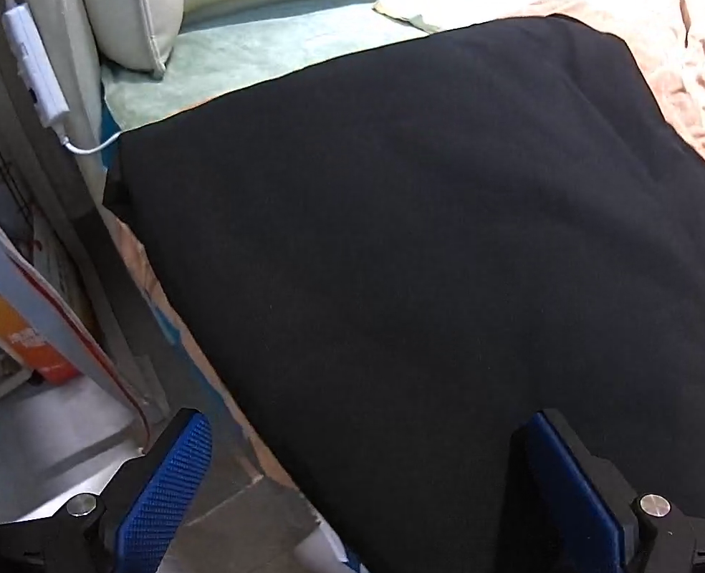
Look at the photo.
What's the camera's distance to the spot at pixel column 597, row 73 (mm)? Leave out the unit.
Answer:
228
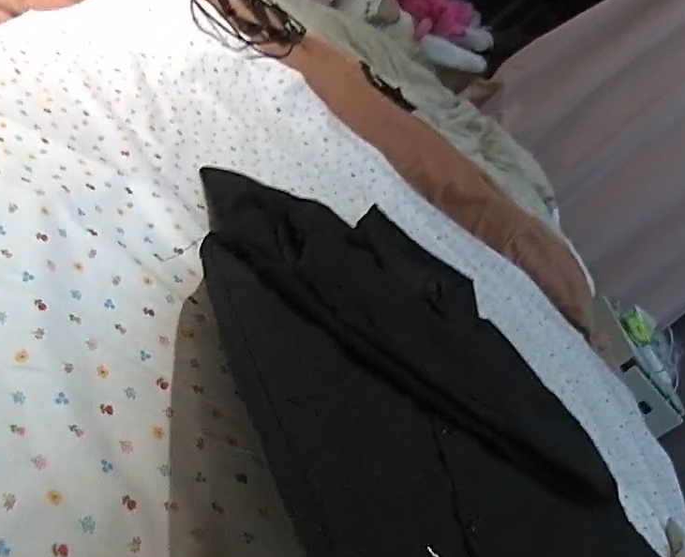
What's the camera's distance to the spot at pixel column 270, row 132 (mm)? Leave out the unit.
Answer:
798
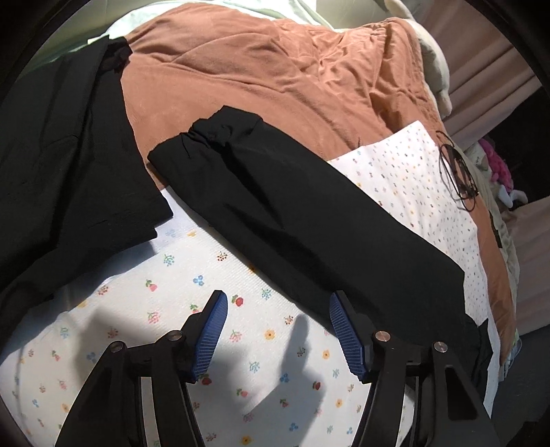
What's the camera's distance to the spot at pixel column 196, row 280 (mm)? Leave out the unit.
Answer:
122
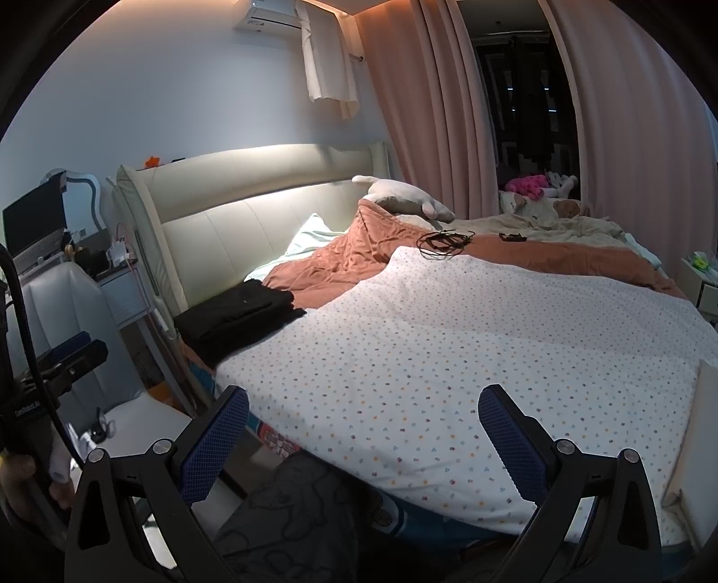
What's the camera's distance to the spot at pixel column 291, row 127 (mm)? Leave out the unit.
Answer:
1448
